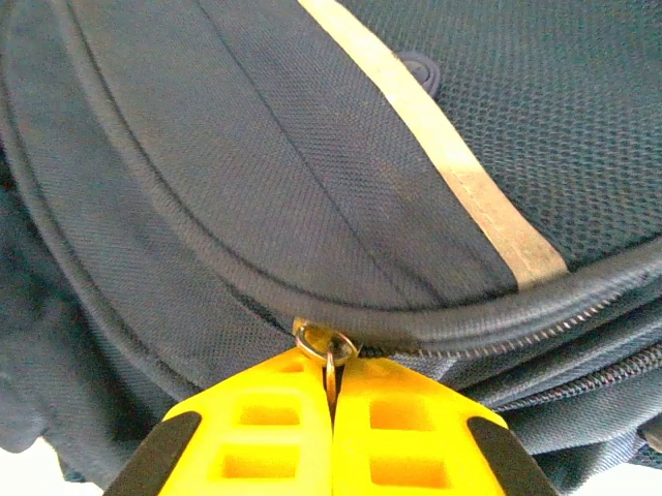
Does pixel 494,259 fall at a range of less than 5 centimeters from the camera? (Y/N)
N

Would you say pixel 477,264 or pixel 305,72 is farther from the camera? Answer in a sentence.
For pixel 477,264 versus pixel 305,72, the deeper object is pixel 305,72.

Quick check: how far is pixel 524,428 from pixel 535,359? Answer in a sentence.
Pixel 524,428 and pixel 535,359 are 2.8 centimeters apart.

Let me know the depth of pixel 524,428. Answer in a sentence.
Measured from the camera, pixel 524,428 is 11.0 centimeters away.

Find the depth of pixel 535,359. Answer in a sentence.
Along the camera's viewing axis, pixel 535,359 is 9.5 centimeters out.

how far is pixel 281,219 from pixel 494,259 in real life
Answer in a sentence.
As the crow flies, pixel 494,259 to pixel 281,219 is 4.5 centimeters.

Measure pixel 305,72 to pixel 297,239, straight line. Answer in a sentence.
Between pixel 305,72 and pixel 297,239, the distance is 4.5 centimeters.

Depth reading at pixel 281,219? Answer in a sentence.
In this image, the depth of pixel 281,219 is roughly 9.1 centimeters.

